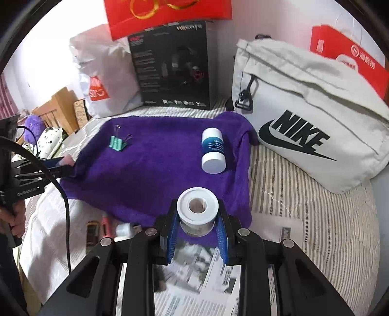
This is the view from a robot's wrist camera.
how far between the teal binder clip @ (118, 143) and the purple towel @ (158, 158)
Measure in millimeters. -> As the crow flies, the teal binder clip @ (118, 143) to the purple towel @ (158, 158) is 105 mm.
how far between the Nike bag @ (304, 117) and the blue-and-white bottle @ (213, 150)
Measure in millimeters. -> As the crow flies, the Nike bag @ (304, 117) to the blue-and-white bottle @ (213, 150) is 151 mm.
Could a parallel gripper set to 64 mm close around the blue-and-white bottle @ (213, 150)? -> yes
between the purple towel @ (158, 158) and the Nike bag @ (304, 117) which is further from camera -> Between the purple towel @ (158, 158) and the Nike bag @ (304, 117), the greater distance from the camera belongs to the purple towel.
